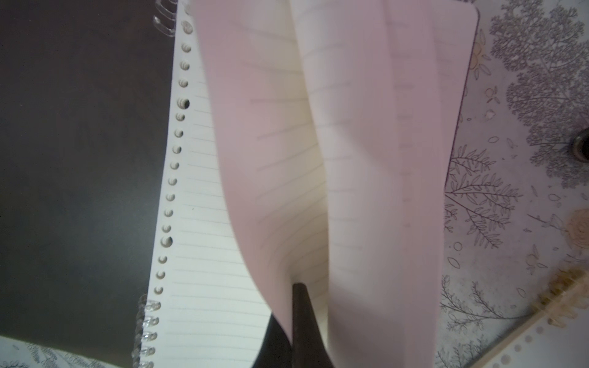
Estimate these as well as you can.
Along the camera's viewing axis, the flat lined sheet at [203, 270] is 0.139m out.
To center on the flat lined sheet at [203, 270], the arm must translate left.
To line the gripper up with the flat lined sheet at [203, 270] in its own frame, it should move 0.061m to the left and 0.024m down.
